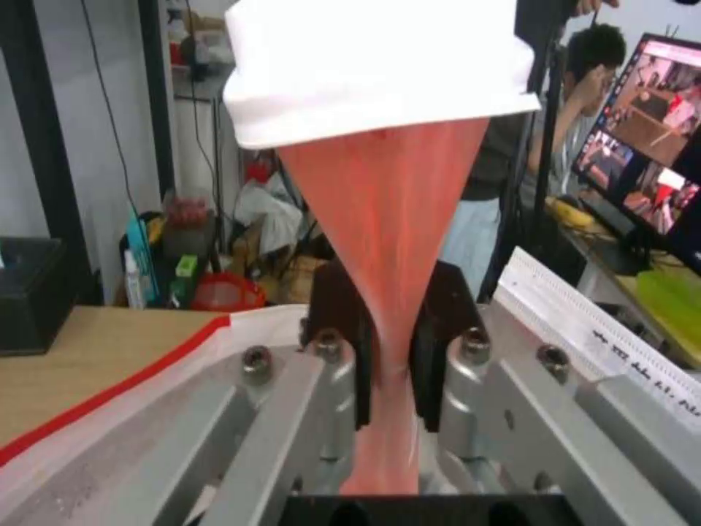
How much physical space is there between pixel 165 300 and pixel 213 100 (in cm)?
84.0

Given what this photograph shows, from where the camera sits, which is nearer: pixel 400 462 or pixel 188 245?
pixel 400 462

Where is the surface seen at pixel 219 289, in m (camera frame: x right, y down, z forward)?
(-0.496, 0.071, 1.324)

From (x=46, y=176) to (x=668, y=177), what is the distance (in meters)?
1.461

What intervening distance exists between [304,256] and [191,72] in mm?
982

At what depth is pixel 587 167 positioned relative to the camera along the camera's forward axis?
1209 mm

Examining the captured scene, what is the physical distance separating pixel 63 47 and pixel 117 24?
0.201 meters

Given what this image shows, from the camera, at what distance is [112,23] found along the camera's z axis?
875 mm

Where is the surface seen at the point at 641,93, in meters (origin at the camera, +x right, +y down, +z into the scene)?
(0.891, -0.396, 1.071)

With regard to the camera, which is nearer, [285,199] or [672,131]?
[672,131]

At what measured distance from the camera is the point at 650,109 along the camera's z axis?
1034 mm

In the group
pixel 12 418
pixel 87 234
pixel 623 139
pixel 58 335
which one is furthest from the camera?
pixel 623 139

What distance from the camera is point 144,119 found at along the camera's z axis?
105.2cm

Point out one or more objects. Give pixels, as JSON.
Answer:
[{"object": "red cup", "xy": [384, 240]}]

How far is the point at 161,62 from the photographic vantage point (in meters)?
1.048

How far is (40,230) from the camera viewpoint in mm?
727

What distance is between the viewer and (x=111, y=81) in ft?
2.940

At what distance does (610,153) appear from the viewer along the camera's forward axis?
44.14 inches
